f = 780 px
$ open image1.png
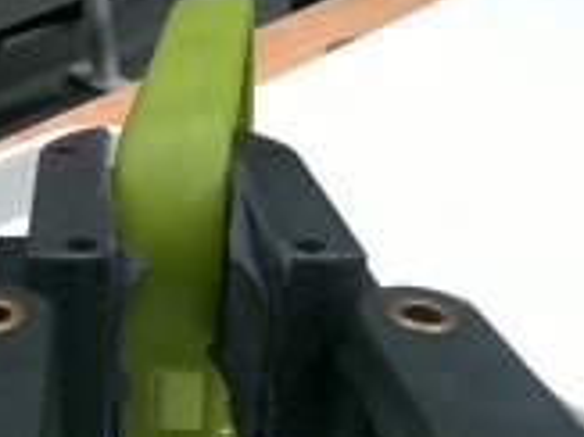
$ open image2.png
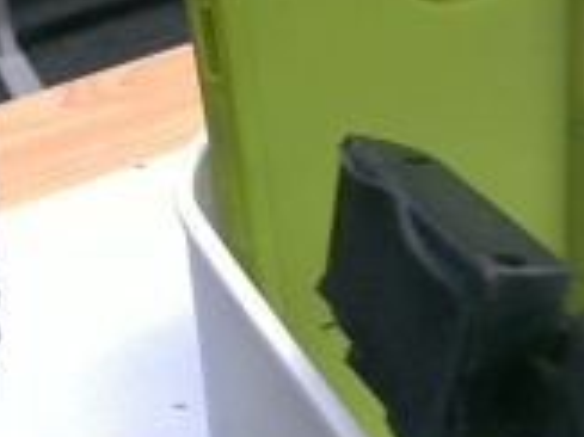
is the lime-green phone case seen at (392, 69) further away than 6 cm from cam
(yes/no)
yes
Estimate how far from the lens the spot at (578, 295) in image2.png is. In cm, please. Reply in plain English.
The spot at (578, 295) in image2.png sits about 17.4 cm away.
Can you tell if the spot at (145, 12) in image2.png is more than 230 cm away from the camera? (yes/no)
no
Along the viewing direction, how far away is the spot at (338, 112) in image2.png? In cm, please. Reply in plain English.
The camera is 13.8 cm from the spot at (338, 112) in image2.png.
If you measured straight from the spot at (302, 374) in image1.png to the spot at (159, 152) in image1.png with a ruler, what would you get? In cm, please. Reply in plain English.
~3.4 cm
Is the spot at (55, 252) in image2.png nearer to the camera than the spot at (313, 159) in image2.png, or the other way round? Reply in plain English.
The spot at (313, 159) in image2.png, it seems.
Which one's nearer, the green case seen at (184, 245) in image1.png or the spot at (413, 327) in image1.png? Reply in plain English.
That would be the spot at (413, 327) in image1.png.
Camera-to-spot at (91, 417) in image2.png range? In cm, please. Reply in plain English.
That's 20.1 cm.
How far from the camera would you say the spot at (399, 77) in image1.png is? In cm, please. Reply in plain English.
It's 47.5 cm away.
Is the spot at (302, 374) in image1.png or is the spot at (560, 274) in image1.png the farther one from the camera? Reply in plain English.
It would be the spot at (560, 274) in image1.png.
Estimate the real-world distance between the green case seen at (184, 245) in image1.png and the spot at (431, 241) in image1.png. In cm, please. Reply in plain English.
They're about 25.2 cm apart.
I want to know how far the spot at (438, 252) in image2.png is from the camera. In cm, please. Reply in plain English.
Estimated at 8.9 cm.
